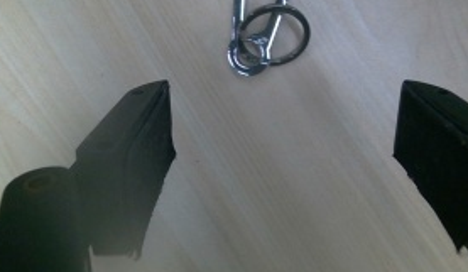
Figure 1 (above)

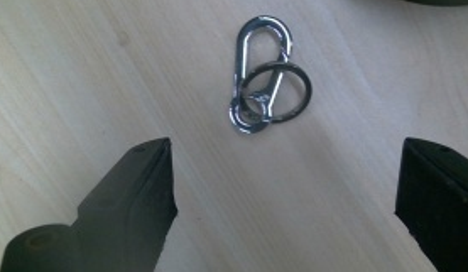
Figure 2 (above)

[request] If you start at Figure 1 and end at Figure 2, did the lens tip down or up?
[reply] up
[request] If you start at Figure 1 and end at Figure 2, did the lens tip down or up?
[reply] up
